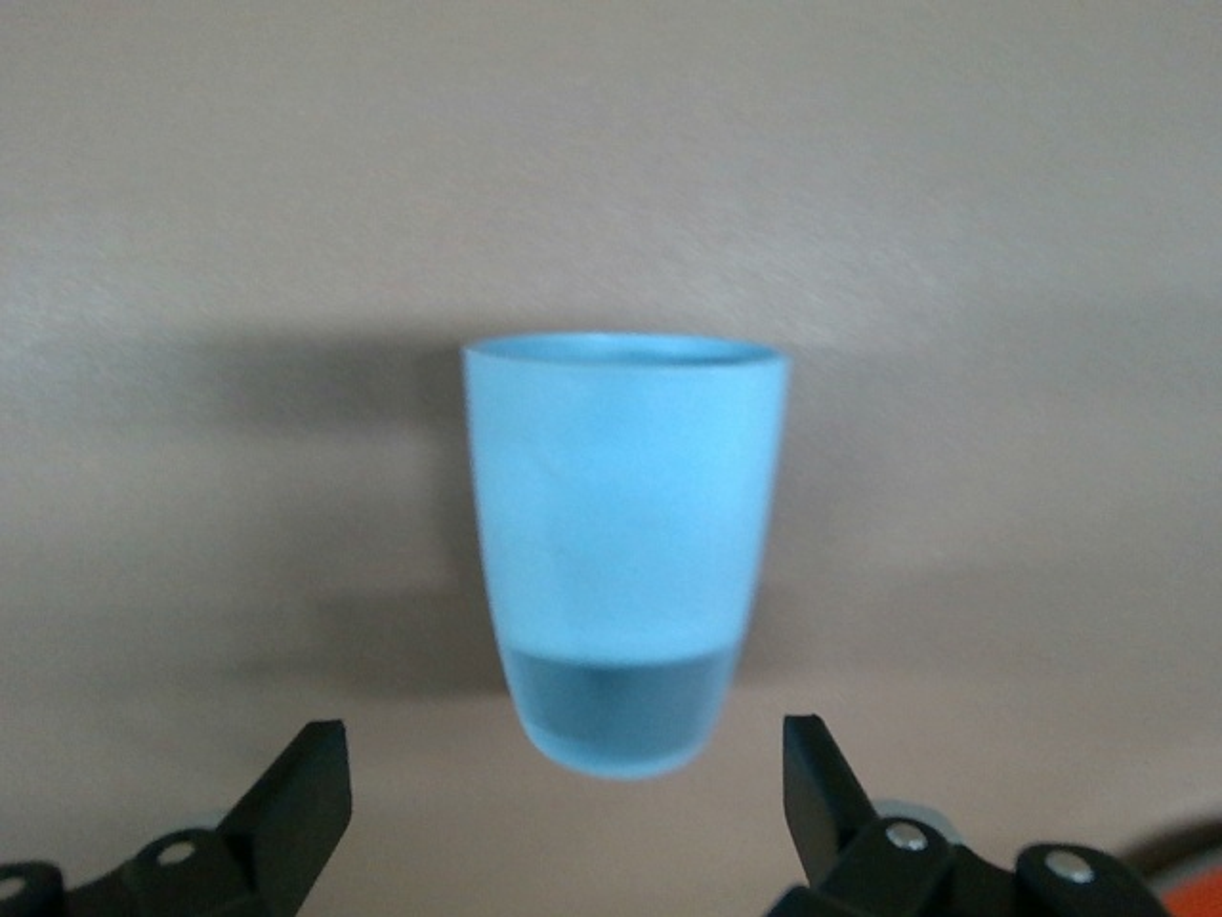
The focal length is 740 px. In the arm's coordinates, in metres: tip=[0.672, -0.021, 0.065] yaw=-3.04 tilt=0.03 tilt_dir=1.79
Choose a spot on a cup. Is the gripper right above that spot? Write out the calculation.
Cup: pixel (629, 543)
Where the gripper would land: (569, 710)
Offset right in the image ≈ 0.013 m
Offset up in the image ≈ 0.043 m
Image right, in the arm's axes = (cos(yaw), sin(yaw)) = (cos(-3.04), sin(-3.04)) = (-0.995, -0.101)
Image up, in the arm's axes = (-sin(yaw), cos(yaw)) = (0.101, -0.995)
Move = offset right × image right + offset up × image up = 0.013 × (-0.995, -0.101) + 0.043 × (0.101, -0.995) = (-0.009, -0.044) m
New position = tip + move = (0.672, -0.021) + (-0.009, -0.044) = (0.663, -0.065) m
Length of the move = √((-0.009)² + (-0.044)²) = 0.045 m
Lined up (within 0.02 m)? 0.045 ≥ 0.02, so no
